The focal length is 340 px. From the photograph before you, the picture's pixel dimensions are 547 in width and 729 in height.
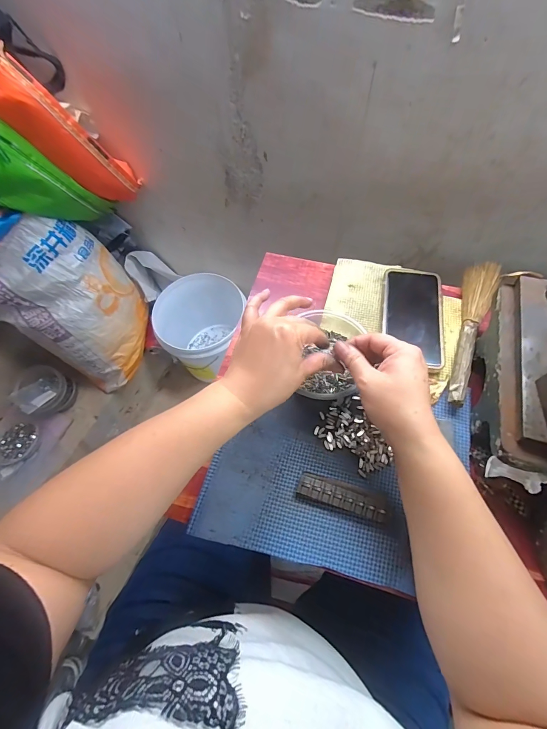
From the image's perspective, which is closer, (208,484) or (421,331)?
(208,484)

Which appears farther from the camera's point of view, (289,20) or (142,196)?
(142,196)

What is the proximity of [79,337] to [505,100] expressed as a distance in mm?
911

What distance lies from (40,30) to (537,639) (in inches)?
43.60

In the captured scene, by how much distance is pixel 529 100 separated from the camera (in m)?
0.399

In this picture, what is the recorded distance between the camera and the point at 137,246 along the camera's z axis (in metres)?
1.131

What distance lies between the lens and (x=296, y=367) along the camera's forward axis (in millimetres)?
310

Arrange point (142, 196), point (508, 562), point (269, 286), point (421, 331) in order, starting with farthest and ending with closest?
point (142, 196), point (269, 286), point (421, 331), point (508, 562)

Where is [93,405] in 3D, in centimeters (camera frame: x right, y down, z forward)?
(-53.6, 12.3, 100.1)

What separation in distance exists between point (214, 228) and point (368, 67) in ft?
1.614

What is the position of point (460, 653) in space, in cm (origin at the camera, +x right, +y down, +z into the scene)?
(14.5, 22.5, 26.2)

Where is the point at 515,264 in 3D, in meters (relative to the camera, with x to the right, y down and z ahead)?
(0.412, -0.170, 0.573)

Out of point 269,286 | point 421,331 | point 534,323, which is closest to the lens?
point 534,323

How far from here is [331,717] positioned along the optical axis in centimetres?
20.1

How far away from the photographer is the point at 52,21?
623 mm

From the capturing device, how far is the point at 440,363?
414 millimetres

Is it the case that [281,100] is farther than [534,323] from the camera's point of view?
Yes

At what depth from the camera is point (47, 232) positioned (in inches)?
28.75

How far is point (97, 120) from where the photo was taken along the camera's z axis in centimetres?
74.0

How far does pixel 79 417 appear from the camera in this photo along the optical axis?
3.249 ft

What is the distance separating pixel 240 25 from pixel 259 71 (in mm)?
55

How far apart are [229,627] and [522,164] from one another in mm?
672

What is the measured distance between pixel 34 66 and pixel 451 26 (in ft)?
2.360
